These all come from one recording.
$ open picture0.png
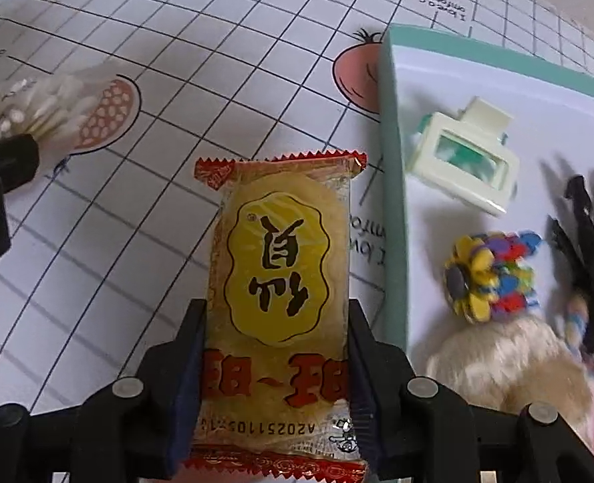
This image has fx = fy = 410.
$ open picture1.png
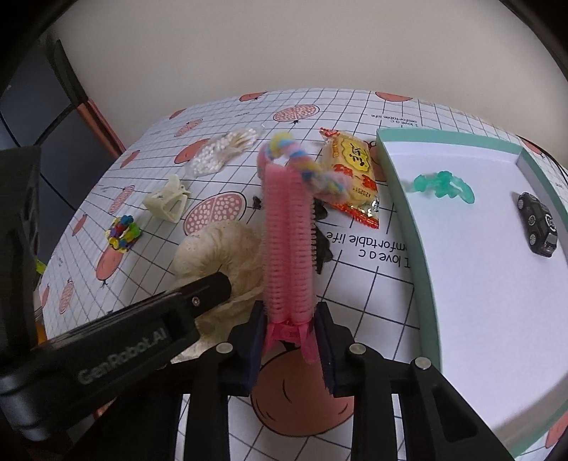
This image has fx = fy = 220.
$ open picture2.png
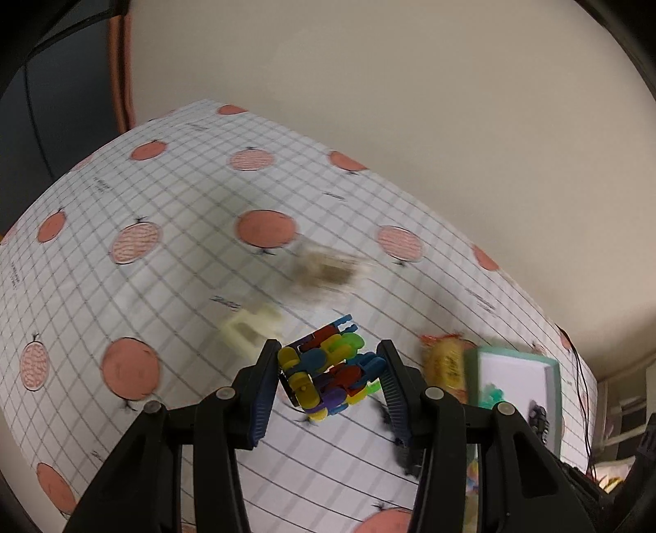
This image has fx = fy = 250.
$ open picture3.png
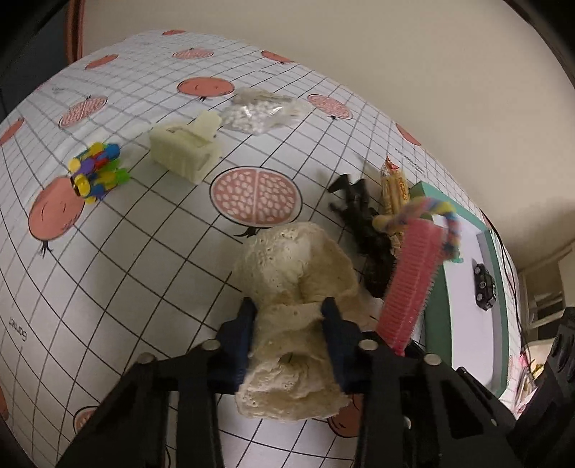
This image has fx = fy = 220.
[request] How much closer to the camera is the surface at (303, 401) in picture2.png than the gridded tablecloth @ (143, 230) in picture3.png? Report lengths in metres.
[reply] 0.035 metres
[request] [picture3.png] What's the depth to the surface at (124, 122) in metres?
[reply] 0.150 metres
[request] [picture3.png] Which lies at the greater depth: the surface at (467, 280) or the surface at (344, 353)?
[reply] the surface at (467, 280)
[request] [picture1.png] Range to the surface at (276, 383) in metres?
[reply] 0.120 metres
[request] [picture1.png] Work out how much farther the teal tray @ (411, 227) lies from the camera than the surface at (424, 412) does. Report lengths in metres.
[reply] 0.084 metres
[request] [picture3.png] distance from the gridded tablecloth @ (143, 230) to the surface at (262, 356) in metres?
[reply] 0.110 metres
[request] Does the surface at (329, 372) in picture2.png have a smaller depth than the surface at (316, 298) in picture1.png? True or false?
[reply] true
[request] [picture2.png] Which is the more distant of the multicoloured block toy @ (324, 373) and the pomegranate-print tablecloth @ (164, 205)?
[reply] the pomegranate-print tablecloth
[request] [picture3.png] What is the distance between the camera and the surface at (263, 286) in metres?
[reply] 0.113 metres
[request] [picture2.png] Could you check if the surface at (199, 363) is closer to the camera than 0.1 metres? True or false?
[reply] false
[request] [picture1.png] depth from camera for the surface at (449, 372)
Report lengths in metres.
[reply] 0.092 metres
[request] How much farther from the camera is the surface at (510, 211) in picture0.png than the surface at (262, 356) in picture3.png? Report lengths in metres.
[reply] 0.117 metres
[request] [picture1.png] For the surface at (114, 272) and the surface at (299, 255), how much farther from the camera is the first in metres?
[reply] 0.110 metres
